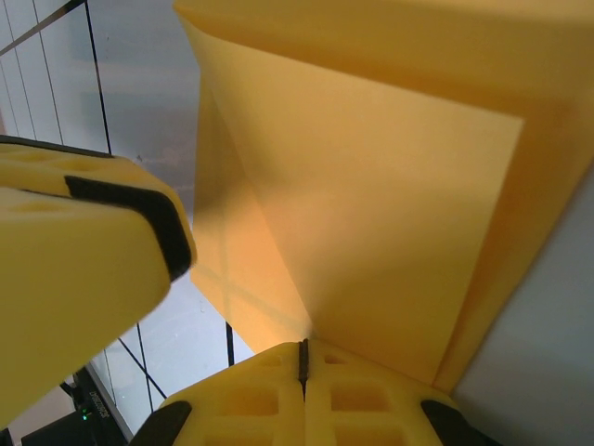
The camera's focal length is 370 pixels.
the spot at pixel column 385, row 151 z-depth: 6.3 cm
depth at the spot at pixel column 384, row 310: 7.3 cm
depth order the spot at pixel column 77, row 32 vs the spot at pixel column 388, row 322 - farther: the spot at pixel column 77, row 32
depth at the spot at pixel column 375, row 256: 7.1 cm
